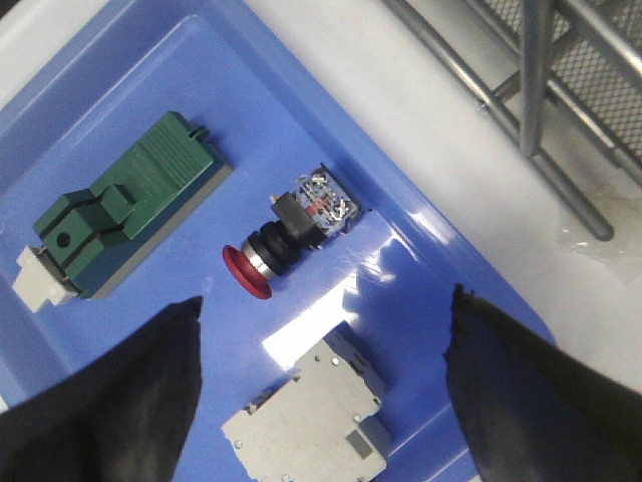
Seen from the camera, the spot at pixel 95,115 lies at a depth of 0.327 m.
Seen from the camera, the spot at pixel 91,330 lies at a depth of 0.315 m.
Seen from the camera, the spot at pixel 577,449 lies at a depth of 0.070 m.
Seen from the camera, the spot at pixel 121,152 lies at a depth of 0.321 m.
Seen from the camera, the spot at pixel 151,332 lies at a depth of 0.097 m.
